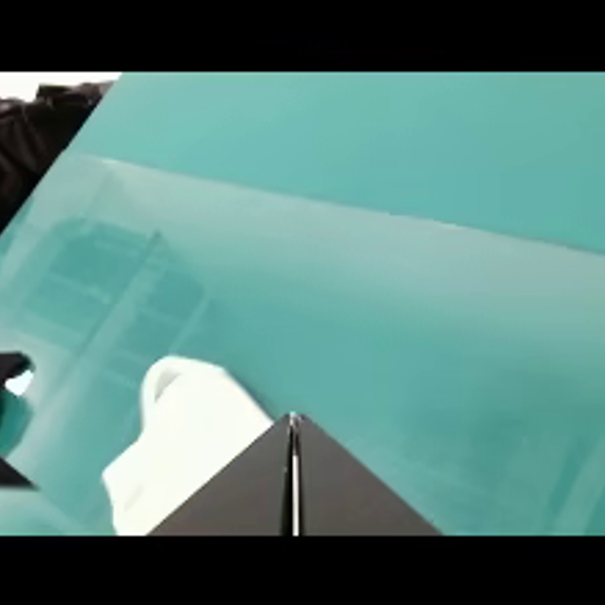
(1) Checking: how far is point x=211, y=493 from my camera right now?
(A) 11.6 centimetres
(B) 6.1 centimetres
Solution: (A)
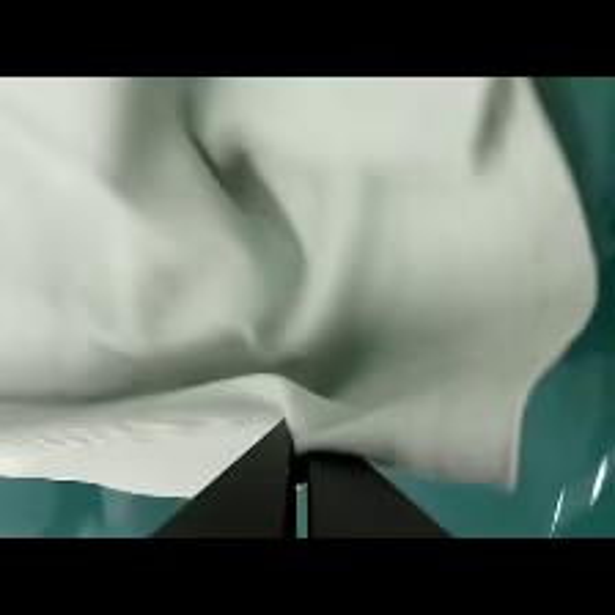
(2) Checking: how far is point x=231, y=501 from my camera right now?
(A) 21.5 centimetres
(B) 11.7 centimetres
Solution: (B)
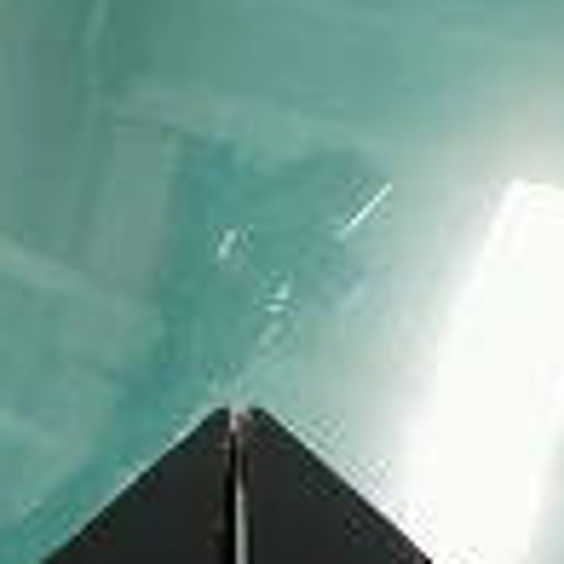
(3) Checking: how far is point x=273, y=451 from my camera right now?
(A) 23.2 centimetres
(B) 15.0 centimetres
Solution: (B)
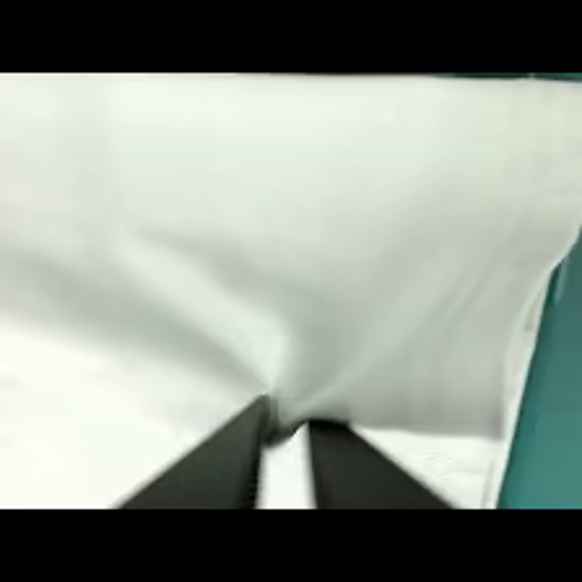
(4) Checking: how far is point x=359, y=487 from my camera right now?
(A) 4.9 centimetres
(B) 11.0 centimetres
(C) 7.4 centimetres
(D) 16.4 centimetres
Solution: (B)
